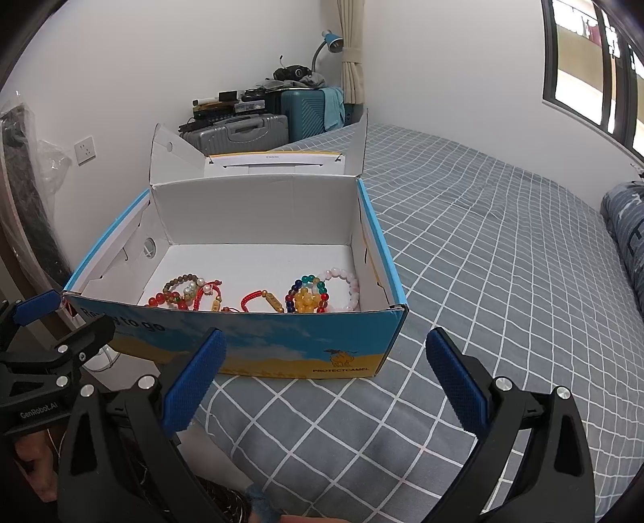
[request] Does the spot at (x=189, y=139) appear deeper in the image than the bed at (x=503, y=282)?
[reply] Yes
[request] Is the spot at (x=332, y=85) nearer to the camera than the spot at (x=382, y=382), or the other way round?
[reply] spot at (x=382, y=382)
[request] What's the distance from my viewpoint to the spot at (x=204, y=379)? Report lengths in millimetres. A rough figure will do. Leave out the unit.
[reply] 82
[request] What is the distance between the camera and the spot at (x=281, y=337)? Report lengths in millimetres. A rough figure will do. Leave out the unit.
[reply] 176
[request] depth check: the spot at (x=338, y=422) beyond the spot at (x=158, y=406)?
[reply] Yes
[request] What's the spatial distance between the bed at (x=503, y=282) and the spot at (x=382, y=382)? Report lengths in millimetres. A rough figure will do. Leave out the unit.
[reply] 293
